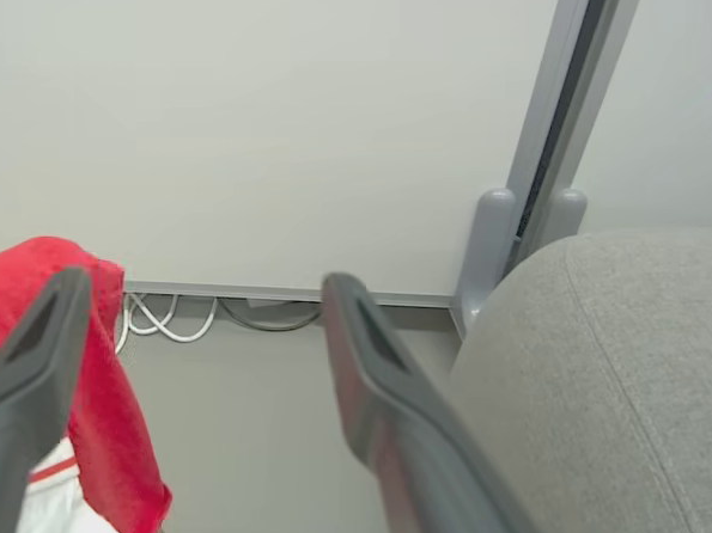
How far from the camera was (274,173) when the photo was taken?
687 millimetres

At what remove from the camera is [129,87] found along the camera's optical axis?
605mm

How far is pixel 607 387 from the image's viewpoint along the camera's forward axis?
1.170ft

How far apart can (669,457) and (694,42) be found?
0.492 m

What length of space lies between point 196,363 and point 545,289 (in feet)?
1.570

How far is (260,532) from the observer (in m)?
0.595

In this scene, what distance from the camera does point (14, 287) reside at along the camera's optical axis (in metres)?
0.210

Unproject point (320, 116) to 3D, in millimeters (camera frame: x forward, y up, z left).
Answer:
(651, 166, 40)

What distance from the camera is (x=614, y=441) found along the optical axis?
1.092 feet

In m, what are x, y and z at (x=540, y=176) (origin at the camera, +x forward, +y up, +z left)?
(0.735, 0.104, -0.204)

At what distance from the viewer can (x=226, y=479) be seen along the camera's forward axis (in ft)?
2.082

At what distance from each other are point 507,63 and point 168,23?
35.0 cm

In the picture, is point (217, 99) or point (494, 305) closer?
point (494, 305)

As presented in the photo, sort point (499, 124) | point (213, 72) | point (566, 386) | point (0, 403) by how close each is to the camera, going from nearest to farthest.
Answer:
1. point (0, 403)
2. point (566, 386)
3. point (213, 72)
4. point (499, 124)

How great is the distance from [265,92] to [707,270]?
1.382 ft

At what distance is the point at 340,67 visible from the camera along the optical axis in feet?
2.039

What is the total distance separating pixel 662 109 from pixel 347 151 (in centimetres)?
32.4

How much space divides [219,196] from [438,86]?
273 millimetres

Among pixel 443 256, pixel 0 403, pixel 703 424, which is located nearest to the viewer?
pixel 0 403

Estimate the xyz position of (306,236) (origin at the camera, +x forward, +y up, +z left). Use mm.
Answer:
(743, 39, 62)

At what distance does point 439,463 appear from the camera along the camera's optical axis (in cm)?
7.1

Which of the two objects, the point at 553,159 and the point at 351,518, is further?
the point at 553,159

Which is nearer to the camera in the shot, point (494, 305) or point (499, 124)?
point (494, 305)
